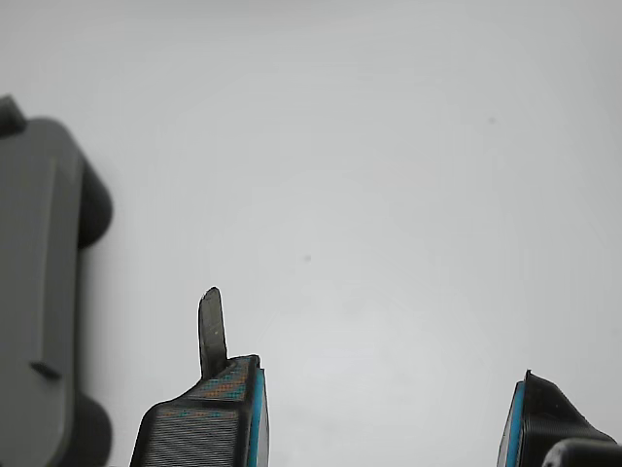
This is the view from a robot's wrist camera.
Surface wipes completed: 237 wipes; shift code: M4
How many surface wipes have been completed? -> 237 wipes
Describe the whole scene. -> Two dark gripper fingers with blue edges reach in from the bottom over a mostly bare white surface. A gray object with rounded corners is partly visible along the left edge. Nothing is held between the fingers.
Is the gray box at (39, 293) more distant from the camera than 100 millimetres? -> yes
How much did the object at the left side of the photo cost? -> Can't tell from the photo.
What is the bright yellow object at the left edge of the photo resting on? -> The object at the left edge is gray, not yellow, and it appears to rest on a white surface.
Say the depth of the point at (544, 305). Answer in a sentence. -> From the viewpoint of this photo, the point at (544, 305) is 288 millimetres away.
